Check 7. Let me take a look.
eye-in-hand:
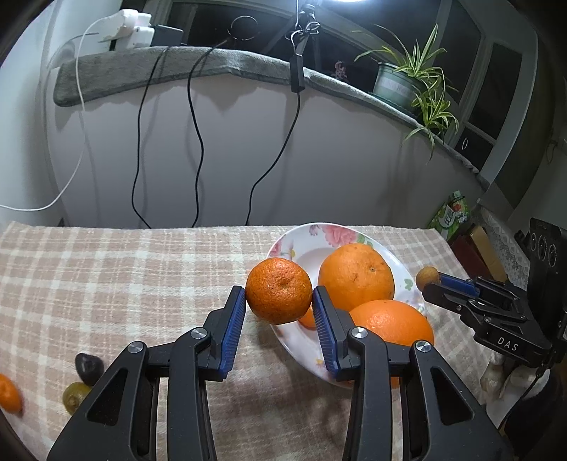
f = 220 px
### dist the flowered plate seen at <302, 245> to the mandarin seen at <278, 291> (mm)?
Around 114 millimetres.

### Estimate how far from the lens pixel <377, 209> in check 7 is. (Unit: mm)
Around 588 millimetres.

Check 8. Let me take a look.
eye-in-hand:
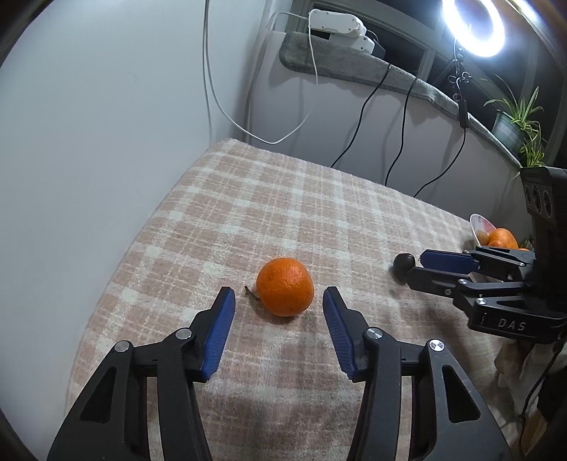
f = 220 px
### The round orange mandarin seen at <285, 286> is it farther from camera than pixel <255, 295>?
No.

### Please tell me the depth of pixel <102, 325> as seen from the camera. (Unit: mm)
Around 95 millimetres.

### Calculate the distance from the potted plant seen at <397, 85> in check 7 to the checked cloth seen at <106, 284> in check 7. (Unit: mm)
Around 647 millimetres.

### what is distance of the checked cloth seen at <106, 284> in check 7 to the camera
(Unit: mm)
Around 146 millimetres.

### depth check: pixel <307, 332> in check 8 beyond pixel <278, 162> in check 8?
No.

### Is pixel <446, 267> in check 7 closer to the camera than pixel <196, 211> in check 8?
No.

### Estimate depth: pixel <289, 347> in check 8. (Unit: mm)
Around 119 millimetres.

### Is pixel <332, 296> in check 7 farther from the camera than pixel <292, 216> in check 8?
No.

